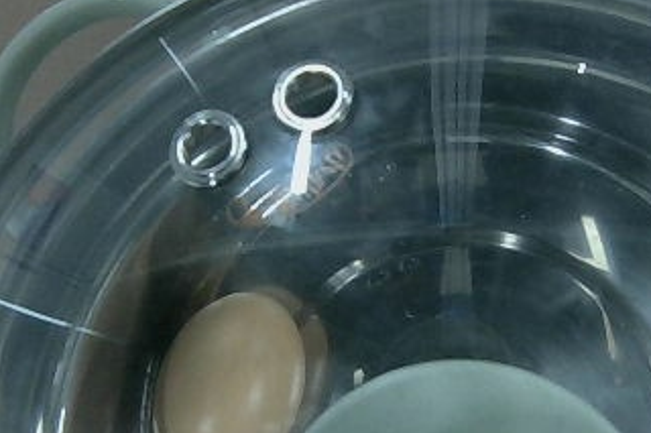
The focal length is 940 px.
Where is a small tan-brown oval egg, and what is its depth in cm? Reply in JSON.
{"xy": [230, 385], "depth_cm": 26.3}
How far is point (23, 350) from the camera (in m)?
0.209
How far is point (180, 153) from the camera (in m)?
0.215
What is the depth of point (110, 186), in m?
0.210
